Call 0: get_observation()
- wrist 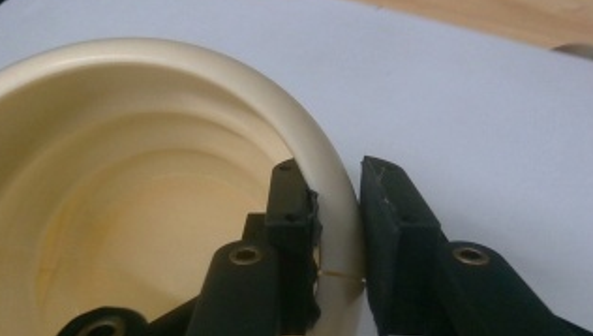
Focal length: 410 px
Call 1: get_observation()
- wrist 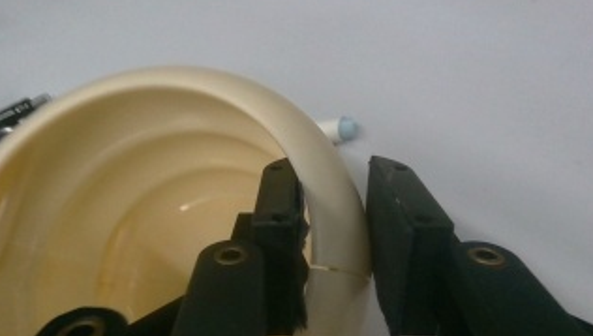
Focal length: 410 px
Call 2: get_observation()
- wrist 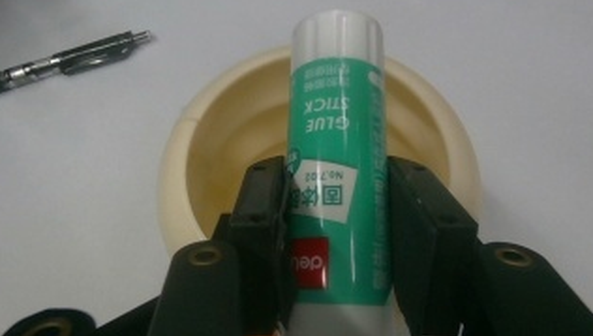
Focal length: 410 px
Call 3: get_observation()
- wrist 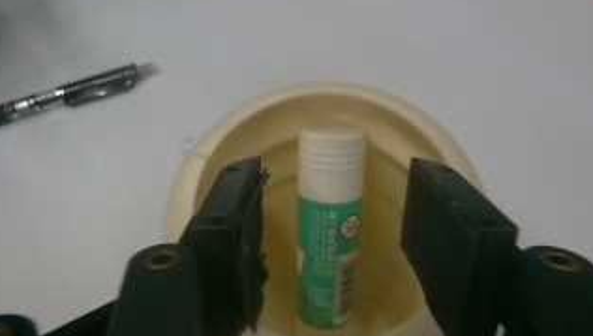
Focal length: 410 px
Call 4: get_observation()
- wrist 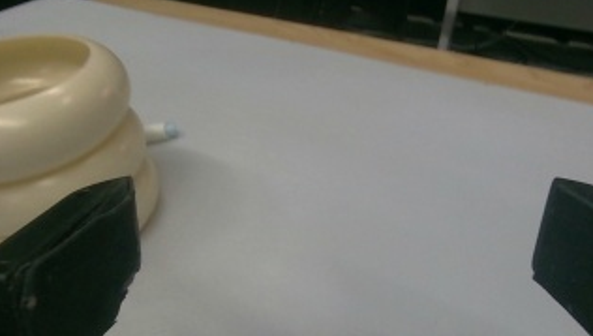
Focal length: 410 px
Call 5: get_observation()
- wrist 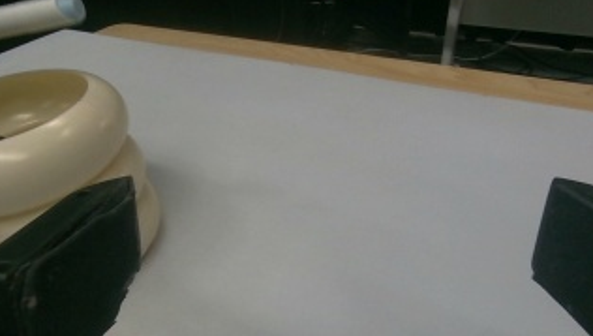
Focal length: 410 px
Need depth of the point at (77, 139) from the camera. 17.7 cm
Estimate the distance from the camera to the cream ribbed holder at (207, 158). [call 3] 12.8 cm
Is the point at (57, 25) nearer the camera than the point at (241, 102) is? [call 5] yes
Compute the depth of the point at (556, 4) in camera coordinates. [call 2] 26.6 cm
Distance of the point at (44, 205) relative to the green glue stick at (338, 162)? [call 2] 20.3 cm
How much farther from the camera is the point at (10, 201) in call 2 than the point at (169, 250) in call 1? 6.5 cm
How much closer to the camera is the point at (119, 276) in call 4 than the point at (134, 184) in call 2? 15.3 cm
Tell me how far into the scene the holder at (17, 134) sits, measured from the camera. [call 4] 15.7 cm
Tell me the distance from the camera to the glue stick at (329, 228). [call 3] 14.8 cm
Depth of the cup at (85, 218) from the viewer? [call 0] 14.6 cm
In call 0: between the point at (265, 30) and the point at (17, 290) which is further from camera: the point at (265, 30)
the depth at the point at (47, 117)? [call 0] 10.7 cm
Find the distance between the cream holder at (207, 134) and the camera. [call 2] 13.4 cm
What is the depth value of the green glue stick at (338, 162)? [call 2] 9.2 cm
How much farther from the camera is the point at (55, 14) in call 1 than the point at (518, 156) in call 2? 7.7 cm
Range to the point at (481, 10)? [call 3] 28.5 cm
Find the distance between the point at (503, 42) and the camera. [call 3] 27.1 cm
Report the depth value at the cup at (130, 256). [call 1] 16.0 cm
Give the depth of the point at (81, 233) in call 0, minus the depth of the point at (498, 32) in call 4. -179.9 cm
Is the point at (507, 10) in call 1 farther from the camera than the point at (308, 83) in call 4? no
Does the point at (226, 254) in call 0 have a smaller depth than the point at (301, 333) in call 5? yes
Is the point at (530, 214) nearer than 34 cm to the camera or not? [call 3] yes
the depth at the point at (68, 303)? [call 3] 20.5 cm
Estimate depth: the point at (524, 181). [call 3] 22.4 cm
